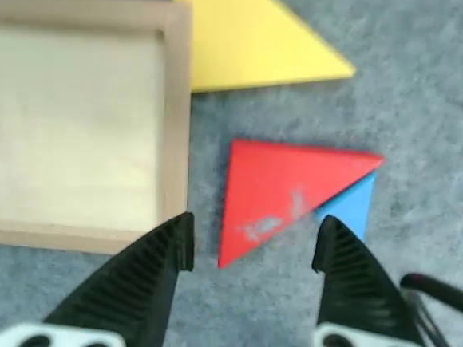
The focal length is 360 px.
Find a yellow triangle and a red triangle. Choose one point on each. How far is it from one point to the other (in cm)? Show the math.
Yellow triangle: pixel (251, 43), depth ≈ 14.1 cm
Red triangle: pixel (277, 181), depth ≈ 16.0 cm
Offset in the image plane ≈ 5.7 cm
Depth offset = 16.0 - 14.1 = 1.9 cm
Straight-line distance = √(offset in the image plane² + depth offset²) = √(5.7² + 1.9²) = 6.0 cm
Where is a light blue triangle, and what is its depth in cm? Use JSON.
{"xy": [350, 205], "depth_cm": 16.2}
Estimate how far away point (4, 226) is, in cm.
17.9
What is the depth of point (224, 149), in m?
0.166
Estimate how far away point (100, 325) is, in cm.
7.7
